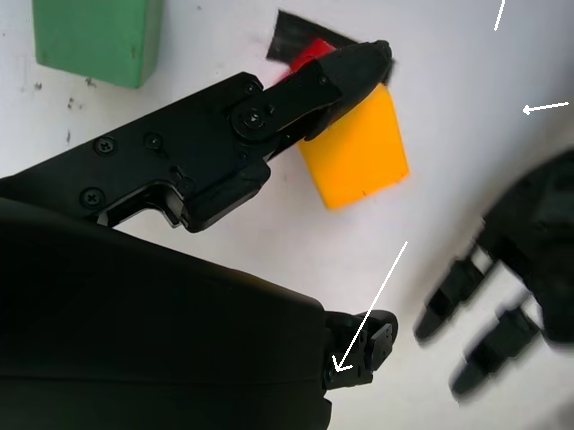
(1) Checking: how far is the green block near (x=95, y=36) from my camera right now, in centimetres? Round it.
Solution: 16 centimetres
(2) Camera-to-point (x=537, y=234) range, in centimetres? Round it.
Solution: 19 centimetres
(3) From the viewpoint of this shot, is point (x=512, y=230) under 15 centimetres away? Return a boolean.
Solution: false
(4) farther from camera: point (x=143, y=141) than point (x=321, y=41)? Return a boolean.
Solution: false
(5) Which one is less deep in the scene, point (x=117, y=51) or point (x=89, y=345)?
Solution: point (x=89, y=345)
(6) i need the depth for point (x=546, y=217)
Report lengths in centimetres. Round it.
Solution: 18 centimetres
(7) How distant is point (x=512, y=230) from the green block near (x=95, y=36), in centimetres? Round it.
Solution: 24 centimetres
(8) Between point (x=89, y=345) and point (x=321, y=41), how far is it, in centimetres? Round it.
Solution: 21 centimetres
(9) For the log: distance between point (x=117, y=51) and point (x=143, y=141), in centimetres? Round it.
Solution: 12 centimetres
